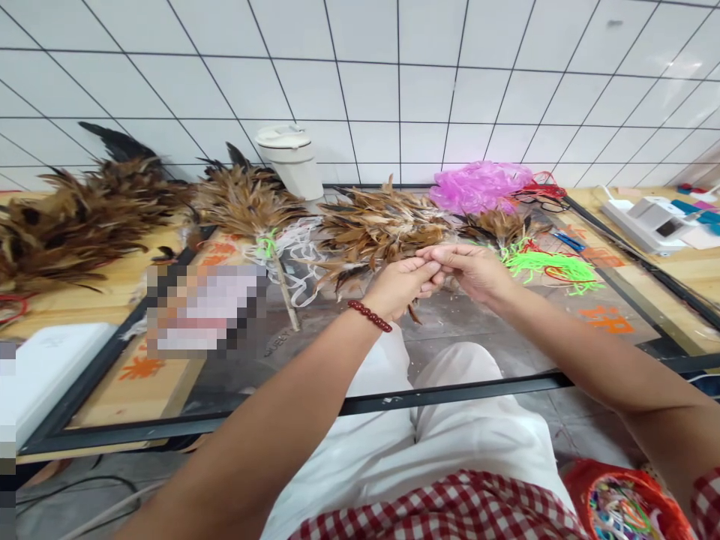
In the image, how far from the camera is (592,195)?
0.514 m

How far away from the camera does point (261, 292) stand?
0.419 m

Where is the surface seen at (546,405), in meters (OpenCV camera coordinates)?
(0.697, 0.685, 0.741)

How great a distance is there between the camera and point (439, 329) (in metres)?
0.993

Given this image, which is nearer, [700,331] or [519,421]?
[700,331]

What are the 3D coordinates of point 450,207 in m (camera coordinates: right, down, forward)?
(0.198, -0.182, 0.489)

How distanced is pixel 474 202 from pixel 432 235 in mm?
150

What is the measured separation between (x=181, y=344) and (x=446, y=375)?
43.9 cm

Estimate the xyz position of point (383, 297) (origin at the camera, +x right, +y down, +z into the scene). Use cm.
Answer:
(2.8, 3.8, 25.3)

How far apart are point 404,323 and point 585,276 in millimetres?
793

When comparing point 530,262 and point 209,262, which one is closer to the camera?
point 530,262

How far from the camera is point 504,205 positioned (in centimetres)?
41.3

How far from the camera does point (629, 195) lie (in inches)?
19.17

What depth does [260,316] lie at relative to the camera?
1.356 ft

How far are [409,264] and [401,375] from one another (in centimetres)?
33.0

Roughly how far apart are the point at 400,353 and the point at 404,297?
0.988 ft

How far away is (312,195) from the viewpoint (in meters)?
0.555

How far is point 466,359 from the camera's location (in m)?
0.503

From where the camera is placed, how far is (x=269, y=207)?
1.517 feet

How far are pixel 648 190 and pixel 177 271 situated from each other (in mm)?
1113
